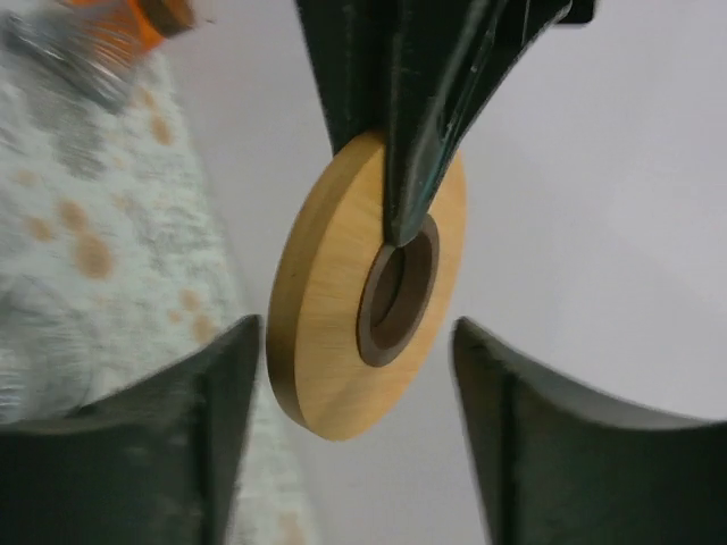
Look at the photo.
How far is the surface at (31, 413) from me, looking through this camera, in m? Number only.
0.331
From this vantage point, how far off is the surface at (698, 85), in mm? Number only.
501
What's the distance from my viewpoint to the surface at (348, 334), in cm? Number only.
14.3
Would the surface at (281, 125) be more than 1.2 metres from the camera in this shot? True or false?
false
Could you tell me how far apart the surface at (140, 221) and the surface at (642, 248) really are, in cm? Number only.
59.8
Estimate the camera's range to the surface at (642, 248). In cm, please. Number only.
55.1
